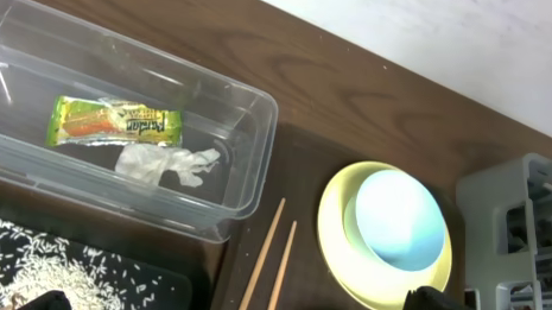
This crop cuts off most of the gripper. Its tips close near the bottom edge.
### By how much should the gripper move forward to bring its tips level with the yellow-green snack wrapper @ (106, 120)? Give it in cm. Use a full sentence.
Along the tool axis, the yellow-green snack wrapper @ (106, 120) sits beyond the tool tip by 32.1 centimeters.

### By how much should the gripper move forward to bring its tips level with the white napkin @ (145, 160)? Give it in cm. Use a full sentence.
Along the tool axis, the white napkin @ (145, 160) sits beyond the tool tip by 28.4 centimeters.

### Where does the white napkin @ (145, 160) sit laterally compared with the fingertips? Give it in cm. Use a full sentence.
Lining my fingers up with the white napkin @ (145, 160) takes a sideways move of 9.2 centimeters left.

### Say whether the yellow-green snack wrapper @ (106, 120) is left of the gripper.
yep

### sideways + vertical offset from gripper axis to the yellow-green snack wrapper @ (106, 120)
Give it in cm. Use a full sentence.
The in-plane displacement from the gripper axis to the yellow-green snack wrapper @ (106, 120) amounts to 13.9 centimeters left and 5.8 centimeters down.

